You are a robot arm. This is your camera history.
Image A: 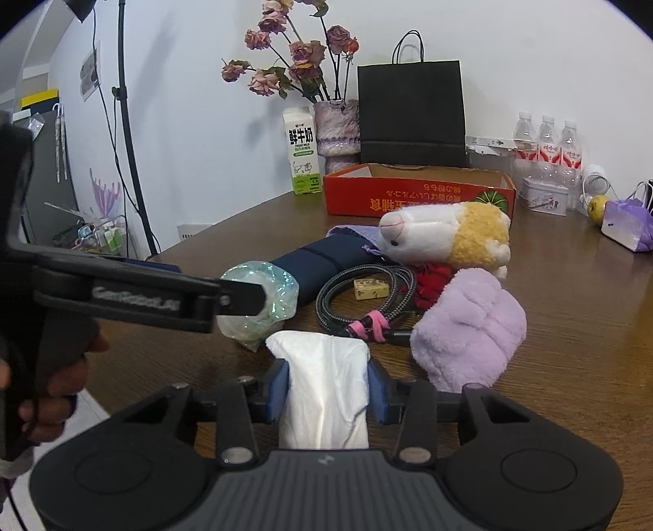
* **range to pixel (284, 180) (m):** 0.95
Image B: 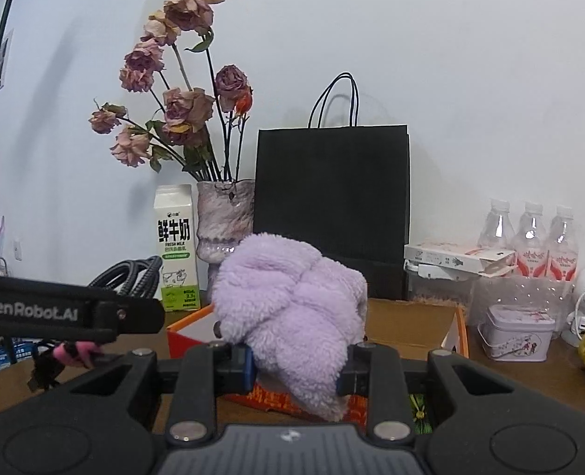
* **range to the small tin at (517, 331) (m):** 0.40
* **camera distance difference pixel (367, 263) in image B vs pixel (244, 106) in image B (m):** 0.07
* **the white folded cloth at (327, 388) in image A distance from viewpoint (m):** 0.12
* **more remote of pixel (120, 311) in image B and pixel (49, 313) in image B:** pixel (120, 311) in image B
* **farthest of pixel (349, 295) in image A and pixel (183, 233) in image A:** pixel (183, 233) in image A
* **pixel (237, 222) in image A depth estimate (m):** 0.58
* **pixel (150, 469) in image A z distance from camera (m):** 0.05
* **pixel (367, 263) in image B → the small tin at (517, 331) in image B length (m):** 0.25
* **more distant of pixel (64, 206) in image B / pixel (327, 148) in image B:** pixel (64, 206) in image B
